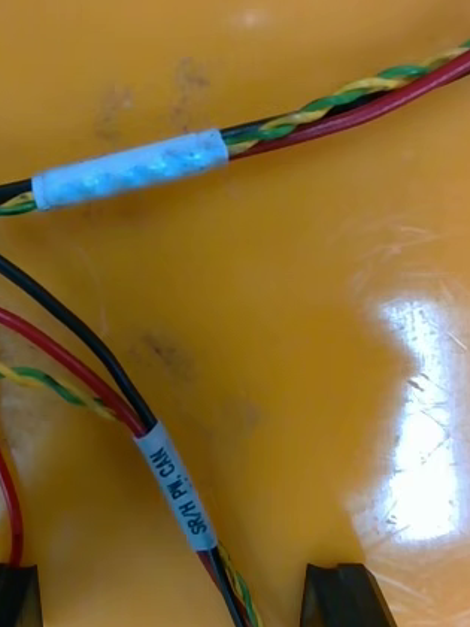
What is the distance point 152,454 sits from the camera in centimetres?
8.4

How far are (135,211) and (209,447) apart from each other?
0.123 feet

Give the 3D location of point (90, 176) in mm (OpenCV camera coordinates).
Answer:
(-17, -16, 67)

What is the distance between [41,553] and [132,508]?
0.059ft

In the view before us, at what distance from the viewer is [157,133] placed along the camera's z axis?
7.2 cm

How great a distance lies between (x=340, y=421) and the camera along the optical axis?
90 mm

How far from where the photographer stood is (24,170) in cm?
7.2

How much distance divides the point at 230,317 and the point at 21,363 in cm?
3.0

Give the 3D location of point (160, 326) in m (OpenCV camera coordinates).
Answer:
(-0.010, 0.002, 0.082)

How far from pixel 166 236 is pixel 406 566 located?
0.068m

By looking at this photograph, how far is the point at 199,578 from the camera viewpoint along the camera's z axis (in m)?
0.099

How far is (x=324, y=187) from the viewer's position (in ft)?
0.251

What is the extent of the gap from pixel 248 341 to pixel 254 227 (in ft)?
0.053

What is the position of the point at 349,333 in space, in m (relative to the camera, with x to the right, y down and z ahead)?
(0.016, 0.003, 0.084)

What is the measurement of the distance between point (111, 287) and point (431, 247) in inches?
1.70

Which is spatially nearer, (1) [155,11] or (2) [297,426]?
(1) [155,11]

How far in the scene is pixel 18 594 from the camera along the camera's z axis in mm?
88

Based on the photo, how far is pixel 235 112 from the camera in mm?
72

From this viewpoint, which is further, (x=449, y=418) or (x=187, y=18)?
(x=449, y=418)

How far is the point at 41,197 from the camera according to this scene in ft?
0.221
